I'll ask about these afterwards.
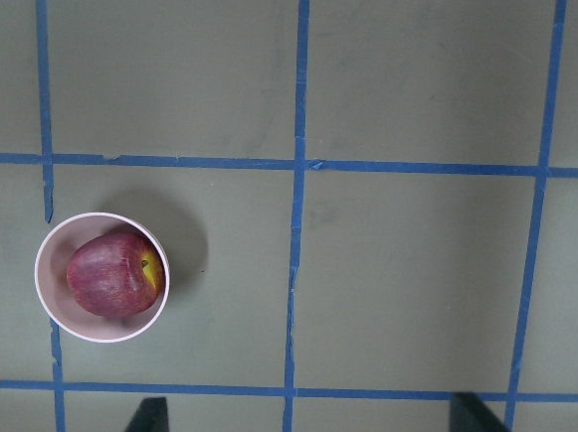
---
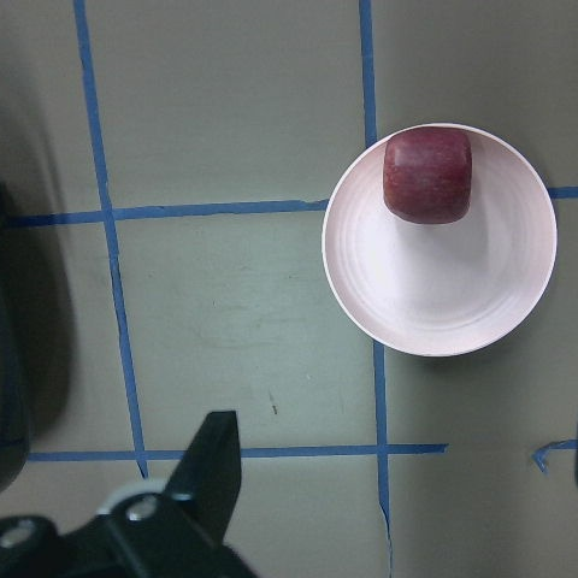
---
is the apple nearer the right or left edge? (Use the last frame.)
Right
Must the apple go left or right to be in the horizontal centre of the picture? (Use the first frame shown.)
Right
